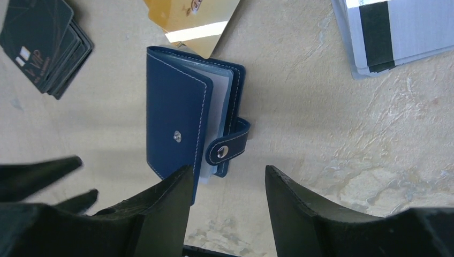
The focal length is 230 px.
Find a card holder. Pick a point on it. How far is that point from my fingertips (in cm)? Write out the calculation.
Where the fingertips would meet: at (228, 172), depth ~ 14.8 cm
Card holder: at (197, 130), depth ~ 15.3 cm
Ahead = object depth - fingertip depth = 15.3 - 14.8 = 0.5 cm
Right of the fingertips ~ -2.0 cm
Down from the fingertips ~ -2.7 cm
Distance = sqrt(ahead**2 + right**2 + down**2) = sqrt(0.5**2 + (-2.0)**2 + (-2.7)**2) = 3.4 cm
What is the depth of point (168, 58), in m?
0.167
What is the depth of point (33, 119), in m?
0.270
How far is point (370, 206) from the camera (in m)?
0.187
